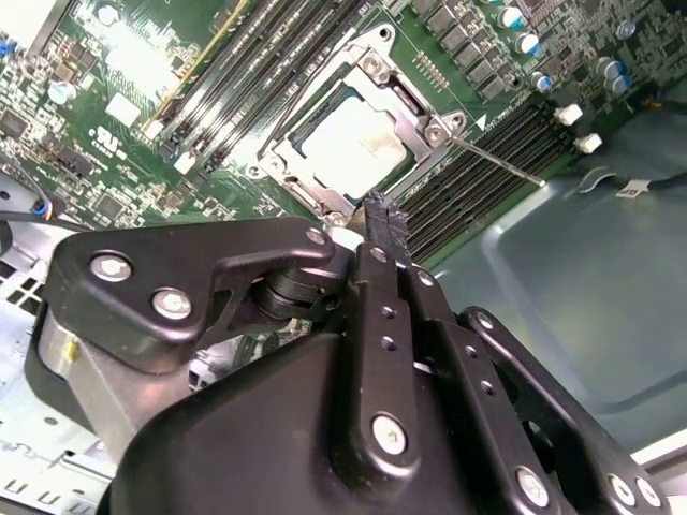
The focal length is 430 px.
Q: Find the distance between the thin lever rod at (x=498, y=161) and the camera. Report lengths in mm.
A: 222 mm.
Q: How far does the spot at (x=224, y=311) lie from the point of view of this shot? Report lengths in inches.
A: 3.8 in.
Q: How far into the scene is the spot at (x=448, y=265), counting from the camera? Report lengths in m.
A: 0.257 m.
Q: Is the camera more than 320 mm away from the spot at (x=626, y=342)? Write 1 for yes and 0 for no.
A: 0
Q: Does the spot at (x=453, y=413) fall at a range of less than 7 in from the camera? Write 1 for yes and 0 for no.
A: 1
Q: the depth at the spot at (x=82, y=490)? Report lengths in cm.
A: 24.7 cm.
